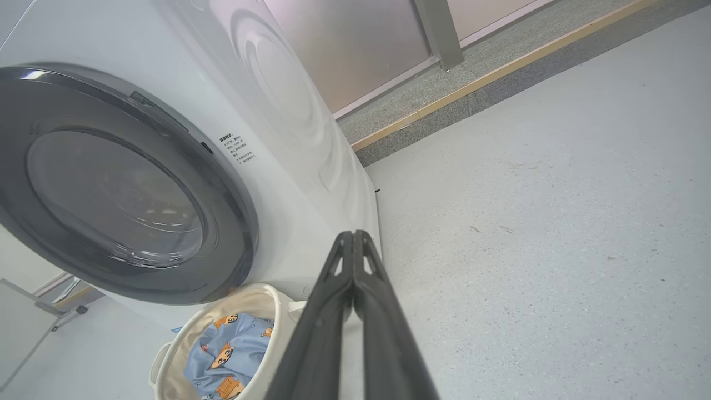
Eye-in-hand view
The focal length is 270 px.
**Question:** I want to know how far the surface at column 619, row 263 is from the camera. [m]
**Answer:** 0.457 m

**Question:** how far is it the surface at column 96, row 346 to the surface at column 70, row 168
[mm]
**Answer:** 1320 mm

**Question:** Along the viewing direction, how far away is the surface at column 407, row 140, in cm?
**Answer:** 111.0 cm

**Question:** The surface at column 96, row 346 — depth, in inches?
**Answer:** 49.0 in

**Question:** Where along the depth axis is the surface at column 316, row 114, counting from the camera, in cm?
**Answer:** 68.3 cm

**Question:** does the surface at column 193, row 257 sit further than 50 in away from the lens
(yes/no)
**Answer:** no

